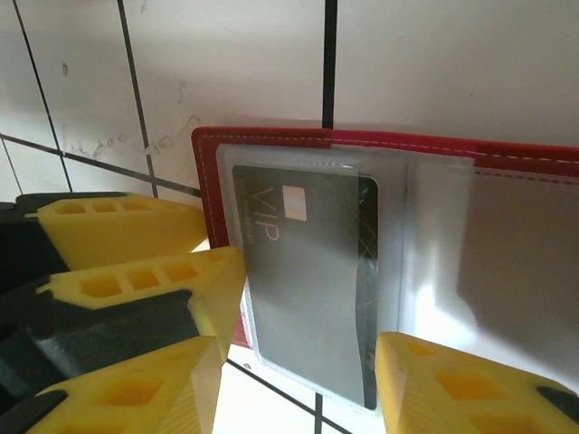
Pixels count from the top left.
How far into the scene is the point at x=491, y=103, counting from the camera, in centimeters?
Around 8.4 cm.
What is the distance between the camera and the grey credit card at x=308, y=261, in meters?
I'd say 0.120 m.
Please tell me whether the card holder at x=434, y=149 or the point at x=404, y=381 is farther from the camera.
The card holder at x=434, y=149 is further away.
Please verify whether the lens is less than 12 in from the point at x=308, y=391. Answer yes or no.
Yes
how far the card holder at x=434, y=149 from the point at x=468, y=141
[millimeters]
Around 8 mm, point to point.
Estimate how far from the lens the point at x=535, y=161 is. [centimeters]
Its depth is about 8.1 cm.
